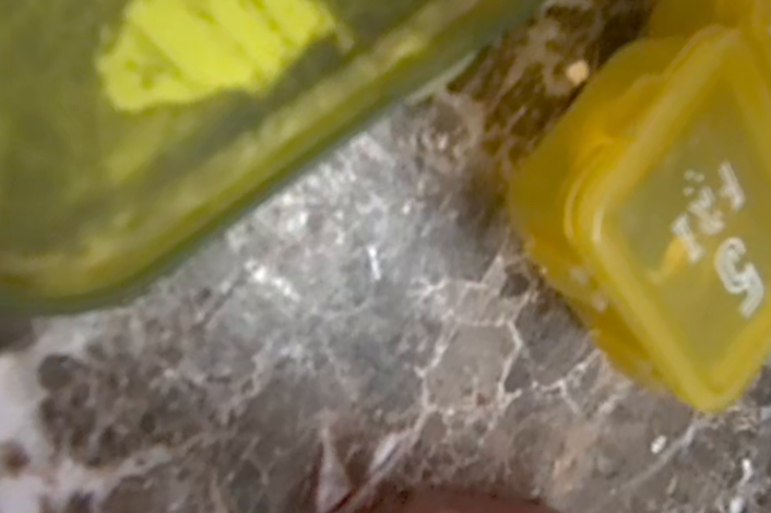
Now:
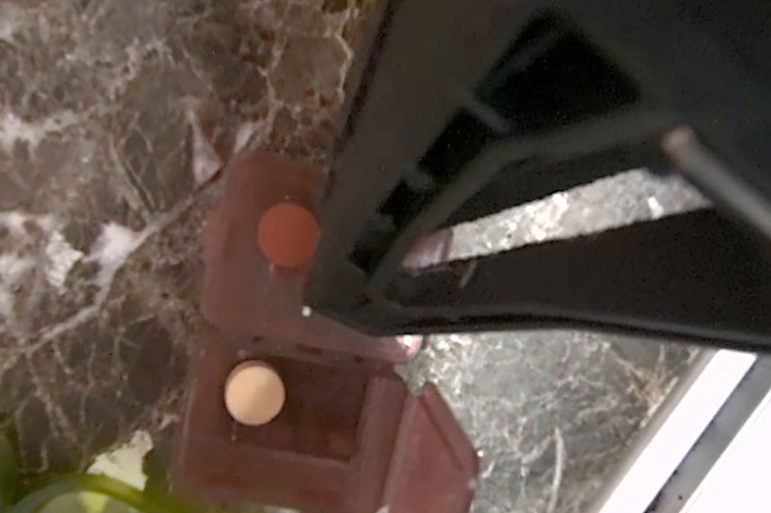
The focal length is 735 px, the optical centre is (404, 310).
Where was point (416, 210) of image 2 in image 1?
moved
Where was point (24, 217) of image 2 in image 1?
out of view
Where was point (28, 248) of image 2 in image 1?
out of view
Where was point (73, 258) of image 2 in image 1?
out of view
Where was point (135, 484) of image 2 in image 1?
out of view
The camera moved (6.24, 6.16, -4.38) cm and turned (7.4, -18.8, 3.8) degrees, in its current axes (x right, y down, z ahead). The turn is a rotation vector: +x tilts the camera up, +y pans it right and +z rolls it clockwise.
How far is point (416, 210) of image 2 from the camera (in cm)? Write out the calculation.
Match in image 1: it moved, so can't triangulate
Depth ≈ 7.6 cm
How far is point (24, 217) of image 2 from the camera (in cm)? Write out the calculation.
Match in image 1: out of view, so can't triangulate
Depth ≈ 13.5 cm
